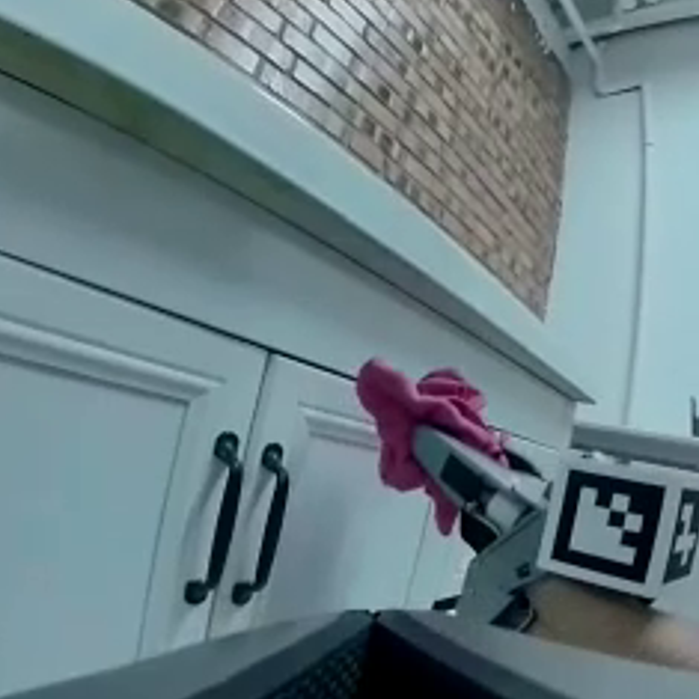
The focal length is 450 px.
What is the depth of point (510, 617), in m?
0.25
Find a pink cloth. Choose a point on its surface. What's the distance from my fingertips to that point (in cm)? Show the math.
Where the fingertips would meet: pixel (384, 582), depth: about 11.0 cm
Pink cloth: pixel (441, 400), depth: about 32.6 cm
Forward = object depth - fingertip depth = 32.6 - 11.0 = 21.6 cm
Right of the fingertips: about 5.6 cm
Down from the fingertips: about -3.6 cm
Straight-line distance = sqrt(forward^2 + right^2 + down^2) = sqrt(21.6^2 + 5.6^2 + (-3.6)^2) = 22.6 cm
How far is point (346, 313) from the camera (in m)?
0.36
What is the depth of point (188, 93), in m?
0.21
